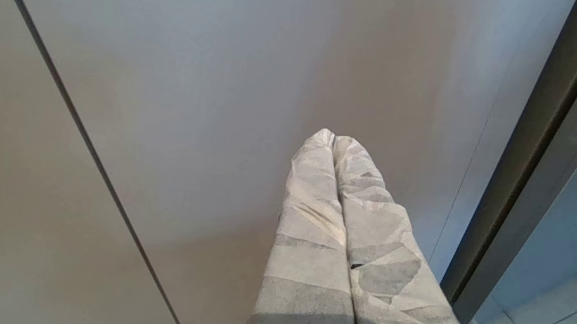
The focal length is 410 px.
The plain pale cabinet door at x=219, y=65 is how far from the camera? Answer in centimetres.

31.9

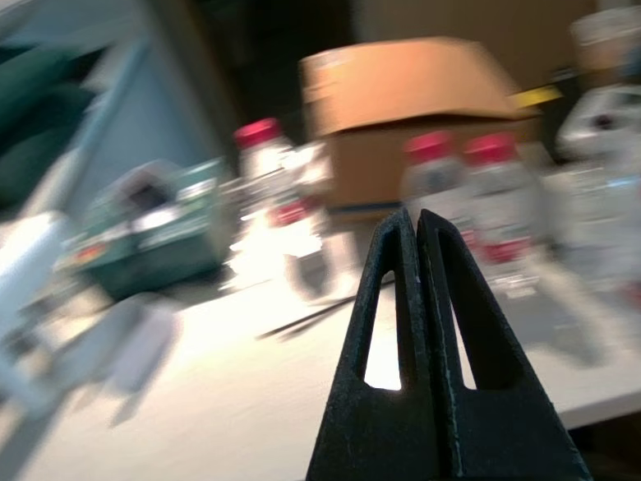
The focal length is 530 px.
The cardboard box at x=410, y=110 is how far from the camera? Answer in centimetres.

62.3

